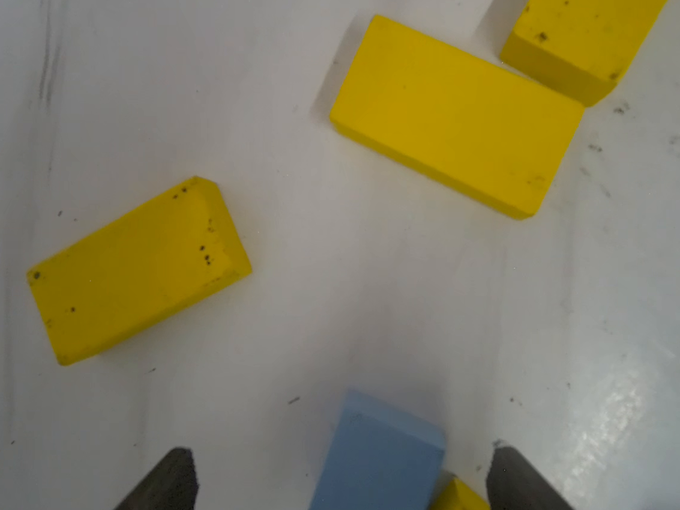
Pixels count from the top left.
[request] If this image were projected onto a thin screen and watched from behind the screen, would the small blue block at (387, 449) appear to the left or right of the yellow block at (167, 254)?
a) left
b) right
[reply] a
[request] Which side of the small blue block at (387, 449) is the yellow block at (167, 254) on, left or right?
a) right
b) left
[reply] b
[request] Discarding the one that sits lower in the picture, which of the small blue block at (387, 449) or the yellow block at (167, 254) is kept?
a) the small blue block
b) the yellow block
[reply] b
